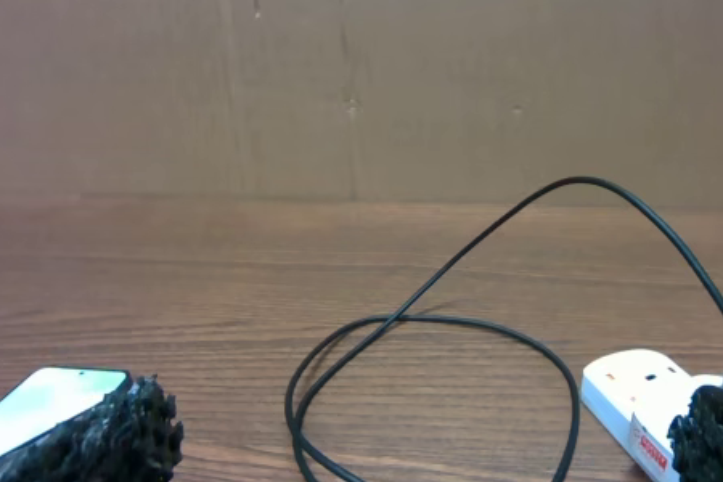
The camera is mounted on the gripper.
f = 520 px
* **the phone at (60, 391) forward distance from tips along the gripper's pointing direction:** 20 cm.
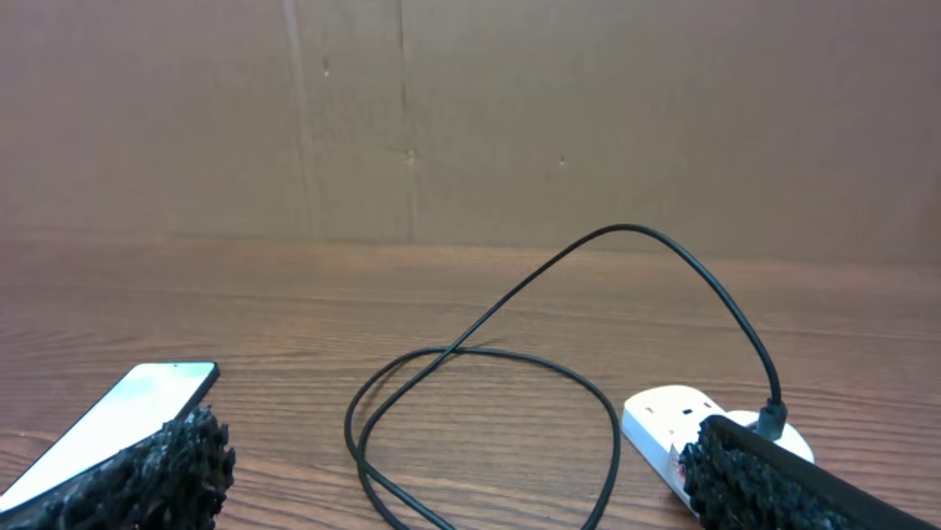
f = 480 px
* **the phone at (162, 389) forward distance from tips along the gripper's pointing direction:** 23 cm.
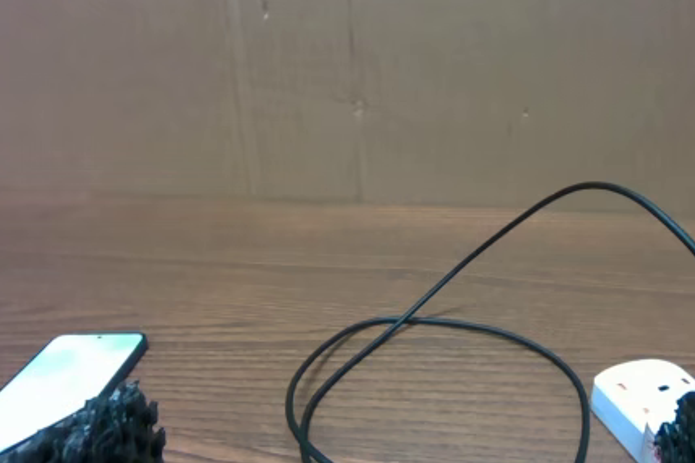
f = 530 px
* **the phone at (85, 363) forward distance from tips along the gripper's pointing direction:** 23 cm.
